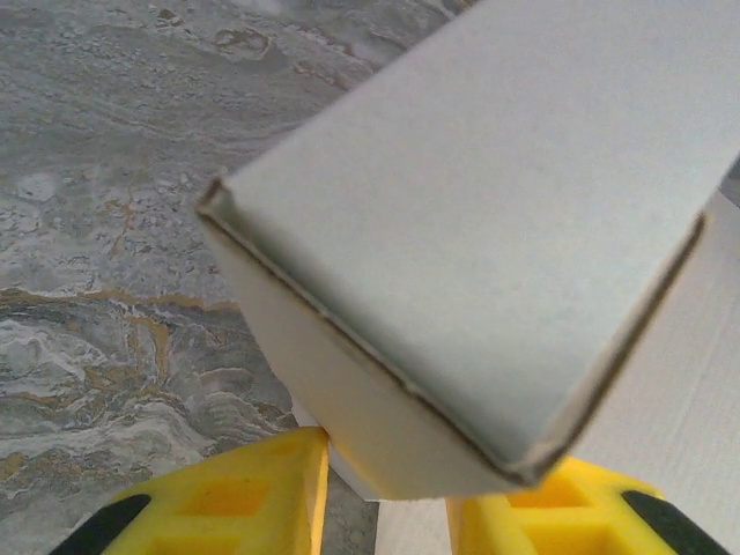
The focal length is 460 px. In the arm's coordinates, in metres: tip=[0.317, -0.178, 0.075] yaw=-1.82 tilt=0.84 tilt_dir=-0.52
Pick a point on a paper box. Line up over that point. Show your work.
Paper box: at (466, 340)
Spot straight below the gripper: (382, 448)
Offset right in the picture ≈ -0.008 m (measured parallel to the ground, though from here the point appears right of the landing spot)
Offset up in the picture ≈ 0.010 m
Picture right, in the arm's axes = (cos(yaw), sin(yaw)) = (cos(-1.82), sin(-1.82)) = (-0.247, -0.969)
Picture up, in the arm's axes = (-sin(yaw), cos(yaw)) = (0.969, -0.247)
Move = offset right · picture right + offset up · picture up = -0.008 · (-0.247, -0.969) + 0.010 · (0.969, -0.247) = (0.012, 0.005) m
New position = tip + move = (0.317, -0.178) + (0.012, 0.005) = (0.329, -0.173) m
Length of the move = √(0.012² + 0.005²) = 0.013 m
Already lined up (within 0.02 m)? 0.013 < 0.02, so yes
